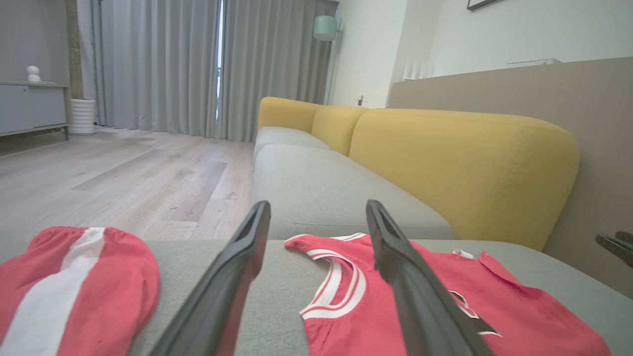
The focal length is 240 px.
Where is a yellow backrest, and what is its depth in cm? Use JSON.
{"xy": [486, 164], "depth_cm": 69.0}
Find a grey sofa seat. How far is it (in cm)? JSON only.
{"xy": [317, 187], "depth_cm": 75.6}
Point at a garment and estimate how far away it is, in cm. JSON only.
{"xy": [528, 325], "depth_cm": 27.8}
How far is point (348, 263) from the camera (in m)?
0.323
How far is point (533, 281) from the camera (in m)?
0.395
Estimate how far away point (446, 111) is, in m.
0.972
